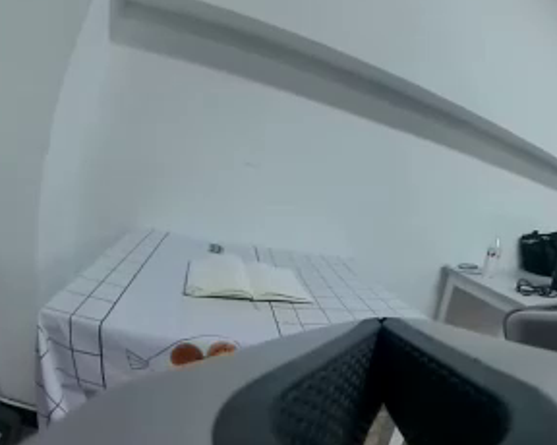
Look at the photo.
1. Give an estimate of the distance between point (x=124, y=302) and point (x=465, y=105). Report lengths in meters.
Around 1.296 meters.
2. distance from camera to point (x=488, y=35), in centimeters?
I'd say 93.3 centimeters.
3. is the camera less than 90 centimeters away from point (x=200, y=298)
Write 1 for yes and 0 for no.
1
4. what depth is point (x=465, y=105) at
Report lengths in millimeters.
978 millimeters or so.
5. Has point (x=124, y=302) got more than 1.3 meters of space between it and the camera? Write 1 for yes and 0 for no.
0
